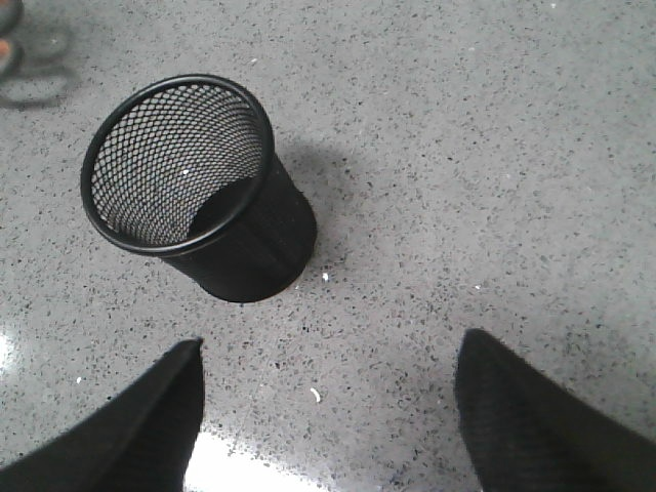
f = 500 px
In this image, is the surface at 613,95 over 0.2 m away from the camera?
yes
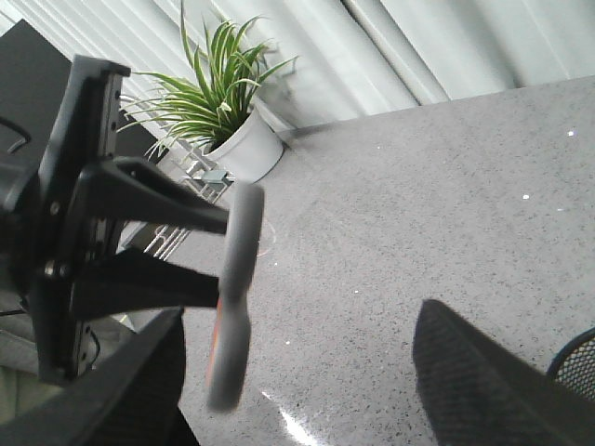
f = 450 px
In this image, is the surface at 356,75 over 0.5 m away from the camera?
yes
